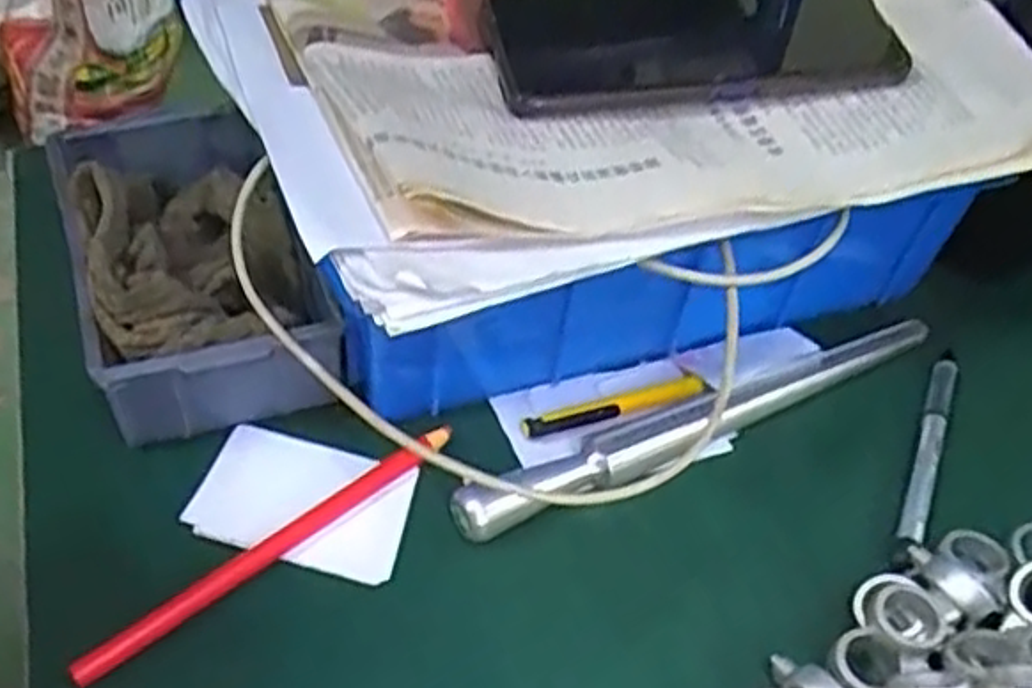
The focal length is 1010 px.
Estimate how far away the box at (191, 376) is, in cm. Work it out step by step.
Edge pixels: (154, 114), (222, 432)
Physical size parallel to the image plane ≈ 13.6 cm
Size in the image = √((222 − 154)² + (432 − 114)²) = 325 px
Distance from the camera = focal length × physical size / size in the image = 1010 × 13.6 / 325 = 42.3 cm
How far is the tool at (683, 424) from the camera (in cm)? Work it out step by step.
Edge pixels: (455, 523), (926, 331)
Physical size parallel to the image plane ≈ 21.2 cm
Size in the image = √((926 − 455)² + (523 − 331)²) = 509 px
Distance from the camera = focal length × physical size / size in the image = 1010 × 21.2 / 509 = 42.1 cm
